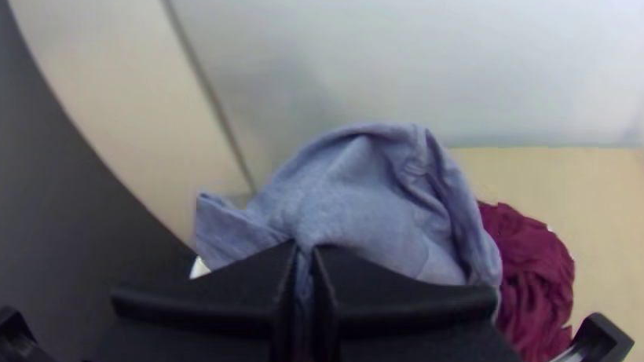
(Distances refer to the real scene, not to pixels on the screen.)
distance the spot at pixel (492, 71) to the spot at pixel (429, 82): 14.7 centimetres
distance the spot at pixel (529, 111) to the spot at pixel (420, 86): 30.4 centimetres
distance the spot at pixel (464, 94) to the spot at pixel (488, 0): 21.4 centimetres
the spot at pixel (429, 82) depth estimate: 49.1 centimetres
nearer item, the spot at pixel (140, 38) vs the spot at pixel (488, 0): the spot at pixel (488, 0)
camera-to-spot at pixel (420, 86) distance: 50.3 centimetres
camera-to-spot at pixel (529, 111) distance: 49.6 centimetres
